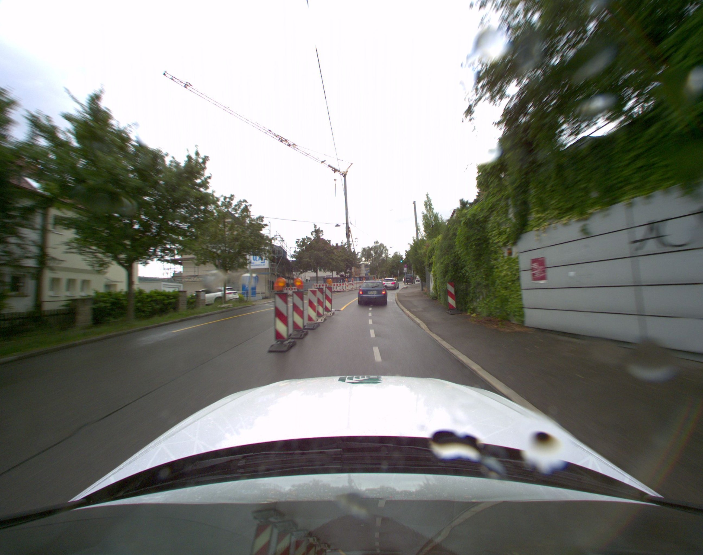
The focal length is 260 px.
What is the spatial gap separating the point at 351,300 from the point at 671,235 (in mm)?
15792

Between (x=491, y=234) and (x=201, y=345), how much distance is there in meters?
8.56

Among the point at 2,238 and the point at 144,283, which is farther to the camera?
the point at 144,283

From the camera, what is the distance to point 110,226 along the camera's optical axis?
863 centimetres

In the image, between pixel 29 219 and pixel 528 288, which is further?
pixel 29 219

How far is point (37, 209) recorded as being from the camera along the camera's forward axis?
7.26m

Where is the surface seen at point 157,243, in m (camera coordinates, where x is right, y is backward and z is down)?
(-8.21, -10.88, -1.33)

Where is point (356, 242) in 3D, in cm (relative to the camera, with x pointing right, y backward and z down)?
(-3, -5157, -650)

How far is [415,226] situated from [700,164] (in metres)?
21.9

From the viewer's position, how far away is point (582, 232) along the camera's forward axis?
512cm

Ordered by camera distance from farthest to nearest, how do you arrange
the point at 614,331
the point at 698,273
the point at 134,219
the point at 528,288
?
the point at 134,219 > the point at 528,288 > the point at 614,331 > the point at 698,273

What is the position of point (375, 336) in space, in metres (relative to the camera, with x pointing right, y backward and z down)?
(0.49, -6.92, 1.58)

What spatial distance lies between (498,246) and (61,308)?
58.8ft

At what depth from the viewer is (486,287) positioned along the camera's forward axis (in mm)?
8590

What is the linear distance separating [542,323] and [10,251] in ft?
51.3

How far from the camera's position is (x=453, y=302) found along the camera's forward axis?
10180mm

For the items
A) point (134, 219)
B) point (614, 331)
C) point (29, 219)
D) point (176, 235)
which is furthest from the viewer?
point (176, 235)

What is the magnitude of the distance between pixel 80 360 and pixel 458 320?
942 cm

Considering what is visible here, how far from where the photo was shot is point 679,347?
379cm

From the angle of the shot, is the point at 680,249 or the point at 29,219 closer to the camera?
the point at 680,249

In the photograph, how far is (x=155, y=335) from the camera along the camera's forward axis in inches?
320

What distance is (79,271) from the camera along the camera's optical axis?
41.2 feet

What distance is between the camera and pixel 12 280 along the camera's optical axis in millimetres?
10037
